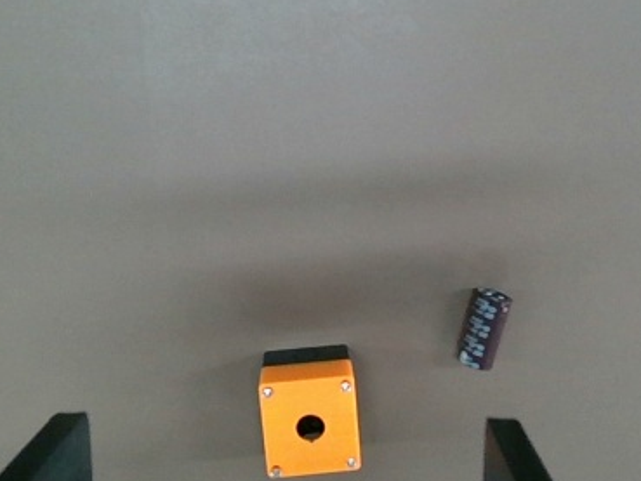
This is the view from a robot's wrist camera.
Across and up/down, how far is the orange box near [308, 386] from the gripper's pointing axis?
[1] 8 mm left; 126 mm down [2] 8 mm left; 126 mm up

1

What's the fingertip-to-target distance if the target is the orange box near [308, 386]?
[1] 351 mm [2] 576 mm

1

